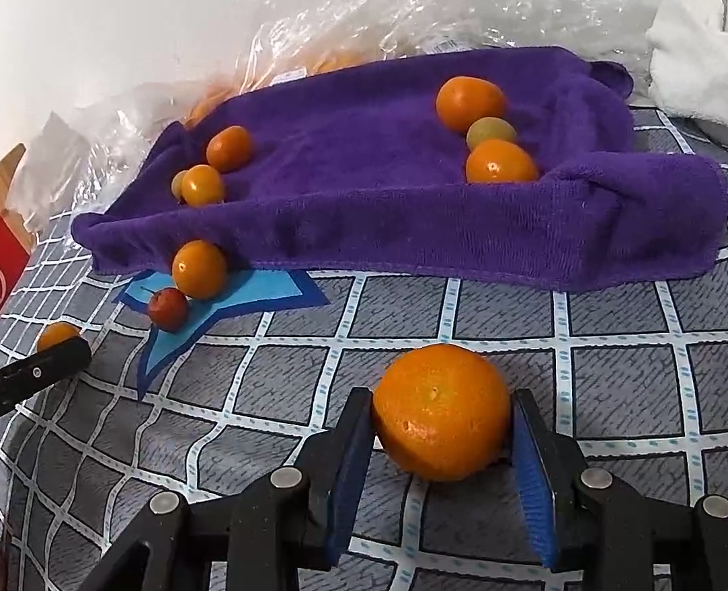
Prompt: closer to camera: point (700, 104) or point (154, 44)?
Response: point (700, 104)

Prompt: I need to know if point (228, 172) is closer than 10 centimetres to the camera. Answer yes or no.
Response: no

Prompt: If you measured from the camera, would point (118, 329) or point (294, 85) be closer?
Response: point (118, 329)

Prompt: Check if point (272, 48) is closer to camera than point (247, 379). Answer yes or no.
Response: no

